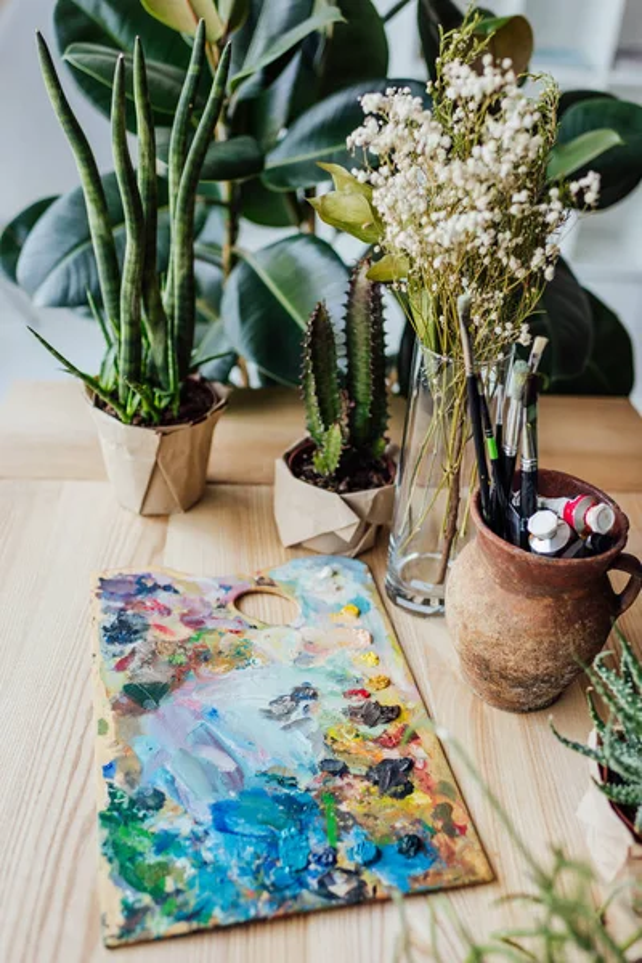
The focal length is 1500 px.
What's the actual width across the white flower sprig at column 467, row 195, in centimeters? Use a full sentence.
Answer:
The white flower sprig at column 467, row 195 is roughly 15.9 cm across.
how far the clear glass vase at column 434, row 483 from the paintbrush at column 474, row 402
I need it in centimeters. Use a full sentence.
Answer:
Measured in 3D, the distance from the clear glass vase at column 434, row 483 to the paintbrush at column 474, row 402 is 13.9 cm.
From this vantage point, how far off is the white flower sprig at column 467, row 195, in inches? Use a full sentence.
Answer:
From the viewpoint of this photo, the white flower sprig at column 467, row 195 is 41.5 in away.
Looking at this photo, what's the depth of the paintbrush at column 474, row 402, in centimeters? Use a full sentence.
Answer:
Along the camera's viewing axis, the paintbrush at column 474, row 402 is 104.4 cm out.
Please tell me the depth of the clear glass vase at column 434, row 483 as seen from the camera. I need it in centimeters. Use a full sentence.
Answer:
The estimated depth of the clear glass vase at column 434, row 483 from the camera is 116.9 cm.
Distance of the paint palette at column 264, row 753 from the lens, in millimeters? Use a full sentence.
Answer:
The depth of the paint palette at column 264, row 753 is 1046 mm.
